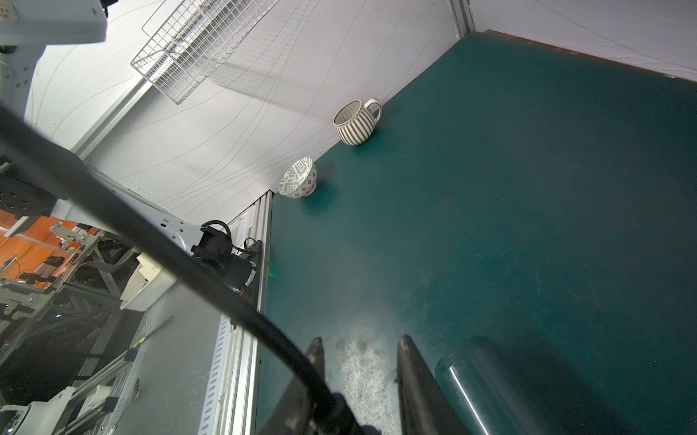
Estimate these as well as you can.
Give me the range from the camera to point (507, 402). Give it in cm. 19.1 cm
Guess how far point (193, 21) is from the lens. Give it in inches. 20.7 in
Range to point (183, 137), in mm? 679 mm
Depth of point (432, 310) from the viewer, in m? 0.327 m
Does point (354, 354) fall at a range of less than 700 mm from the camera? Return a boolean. True
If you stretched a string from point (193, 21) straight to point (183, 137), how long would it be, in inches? 10.8 in
